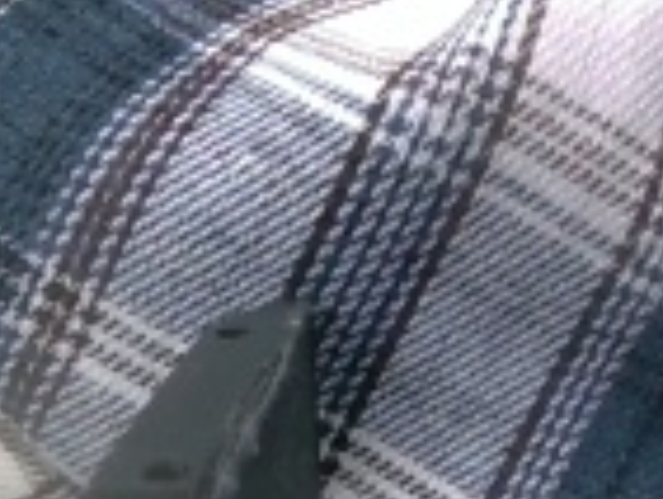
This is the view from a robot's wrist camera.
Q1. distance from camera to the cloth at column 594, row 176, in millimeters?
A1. 129 millimeters

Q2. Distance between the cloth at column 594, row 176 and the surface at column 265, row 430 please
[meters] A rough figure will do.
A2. 0.06 meters

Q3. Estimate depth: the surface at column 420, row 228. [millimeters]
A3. 131 millimeters

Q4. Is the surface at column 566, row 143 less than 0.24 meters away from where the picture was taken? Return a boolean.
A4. true

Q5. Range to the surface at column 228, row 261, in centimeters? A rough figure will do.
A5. 13 centimeters

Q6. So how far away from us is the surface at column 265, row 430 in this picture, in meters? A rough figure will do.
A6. 0.09 meters

